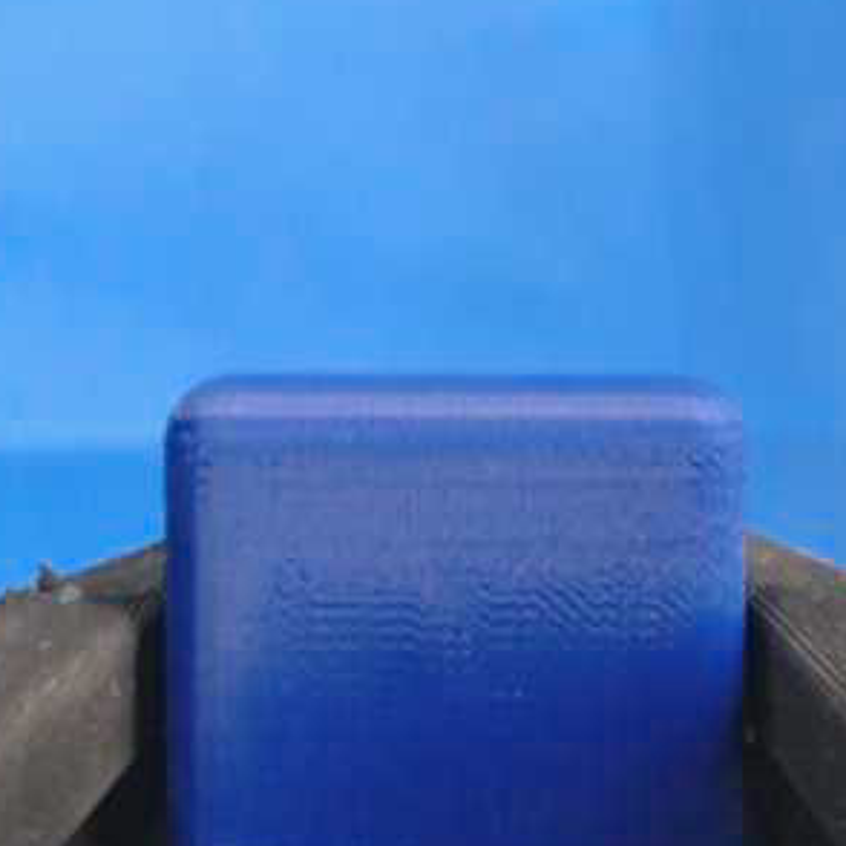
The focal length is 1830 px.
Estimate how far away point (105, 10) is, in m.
0.410
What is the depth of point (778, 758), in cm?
13.8
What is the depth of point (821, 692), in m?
0.121
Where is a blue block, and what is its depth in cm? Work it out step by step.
Location: (458, 646)
Edge pixels: (171, 648), (743, 648)
Span in the image = 743 - 171 = 572 px
Actual span ~ 4.2 cm
Distance from the camera = focal length * actual span / span in the image = 1830 * 4.2 / 572 = 13.4 cm
